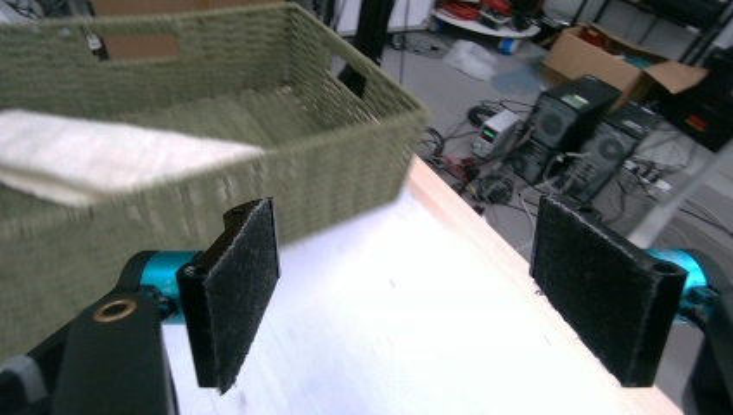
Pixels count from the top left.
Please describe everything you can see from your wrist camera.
My two black gripper pads are spread apart above a white table with a light wood edge. On the left is a green woven basket with a white cloth-like item inside. Beyond the table, the grey floor is cluttered with black boxy electronics, tangled cables and an open cardboard box.
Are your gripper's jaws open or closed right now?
My gripper's jaws are open, with nothing held between them.
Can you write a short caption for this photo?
A robot gripper hovers over a white tabletop beside a woven basket in a cluttered workspace.
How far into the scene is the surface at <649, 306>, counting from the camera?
63 millimeters
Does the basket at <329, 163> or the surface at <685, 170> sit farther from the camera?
the surface at <685, 170>
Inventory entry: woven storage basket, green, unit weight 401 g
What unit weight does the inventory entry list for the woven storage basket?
The entry lists a unit weight of 401 g.
